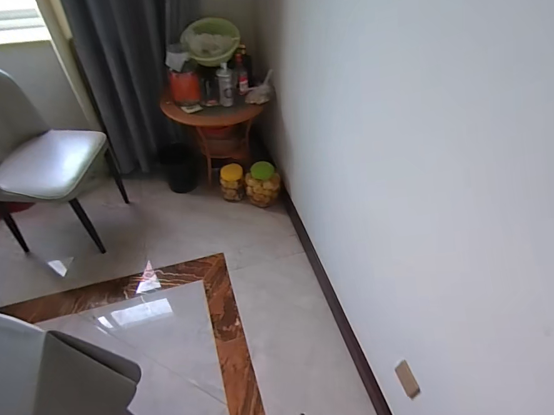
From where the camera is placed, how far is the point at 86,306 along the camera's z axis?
1.623 metres

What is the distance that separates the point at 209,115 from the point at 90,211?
0.807 m

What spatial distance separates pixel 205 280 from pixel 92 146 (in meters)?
0.826

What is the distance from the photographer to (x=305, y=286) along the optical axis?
1575mm

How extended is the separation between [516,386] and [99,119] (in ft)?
6.593

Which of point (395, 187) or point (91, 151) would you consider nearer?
point (395, 187)

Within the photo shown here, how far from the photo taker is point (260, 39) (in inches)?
73.78

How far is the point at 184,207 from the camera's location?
2.038 m

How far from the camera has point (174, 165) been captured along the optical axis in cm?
213.3

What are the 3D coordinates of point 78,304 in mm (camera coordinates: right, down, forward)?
(-917, 449, 1619)

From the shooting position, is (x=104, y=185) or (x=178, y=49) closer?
(x=178, y=49)

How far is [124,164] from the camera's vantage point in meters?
2.015

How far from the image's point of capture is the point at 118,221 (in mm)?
1912

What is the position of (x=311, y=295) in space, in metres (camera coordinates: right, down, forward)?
(0.154, 0.392, 1.554)

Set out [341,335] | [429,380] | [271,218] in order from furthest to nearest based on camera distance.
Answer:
[271,218]
[341,335]
[429,380]

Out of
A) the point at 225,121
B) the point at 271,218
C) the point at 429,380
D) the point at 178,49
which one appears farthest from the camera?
the point at 271,218

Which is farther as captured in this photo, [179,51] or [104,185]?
[104,185]

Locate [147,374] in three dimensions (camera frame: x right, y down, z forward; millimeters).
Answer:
(-516, 663, 1396)

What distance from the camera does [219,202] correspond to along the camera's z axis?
2040mm

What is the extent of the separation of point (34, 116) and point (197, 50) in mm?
855

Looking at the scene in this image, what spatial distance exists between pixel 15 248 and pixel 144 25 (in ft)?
4.117

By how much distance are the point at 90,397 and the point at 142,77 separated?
148.1 centimetres

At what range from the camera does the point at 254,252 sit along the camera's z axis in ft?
5.822
